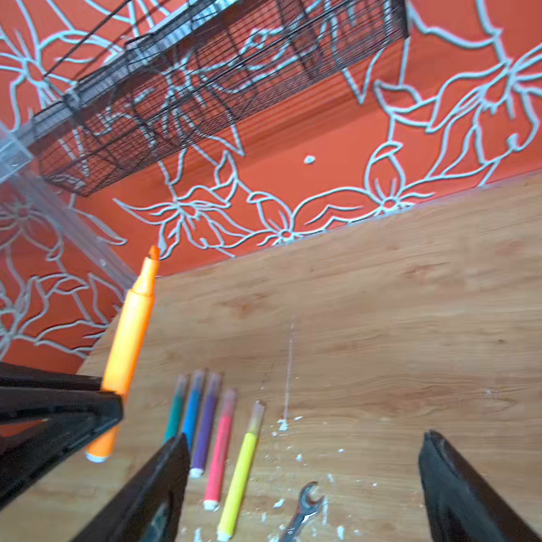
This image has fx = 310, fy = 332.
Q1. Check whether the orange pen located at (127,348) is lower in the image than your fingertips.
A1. no

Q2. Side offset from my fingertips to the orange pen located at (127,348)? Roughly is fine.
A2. left by 4 in

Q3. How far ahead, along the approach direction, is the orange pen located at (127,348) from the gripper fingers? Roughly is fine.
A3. 3 in

